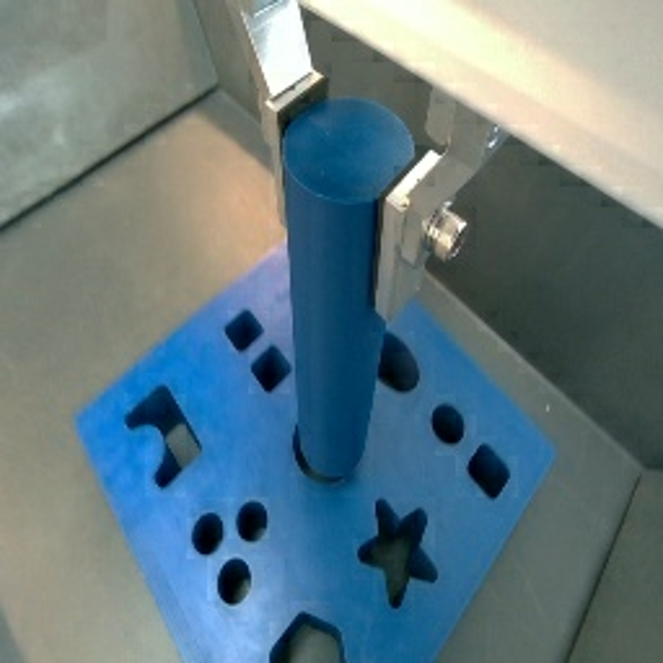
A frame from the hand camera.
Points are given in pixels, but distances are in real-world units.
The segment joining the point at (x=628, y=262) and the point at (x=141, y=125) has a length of 18.9 inches.
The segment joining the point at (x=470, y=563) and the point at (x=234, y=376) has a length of 6.8 inches.
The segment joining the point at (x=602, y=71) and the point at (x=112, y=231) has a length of 16.8 inches.
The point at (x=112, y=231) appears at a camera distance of 15.8 inches.
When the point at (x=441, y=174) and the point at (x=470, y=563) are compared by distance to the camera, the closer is the point at (x=441, y=174).
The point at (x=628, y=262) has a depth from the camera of 10.4 inches.
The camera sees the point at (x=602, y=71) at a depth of 2.5 inches.
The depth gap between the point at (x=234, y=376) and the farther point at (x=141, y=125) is 7.2 inches.
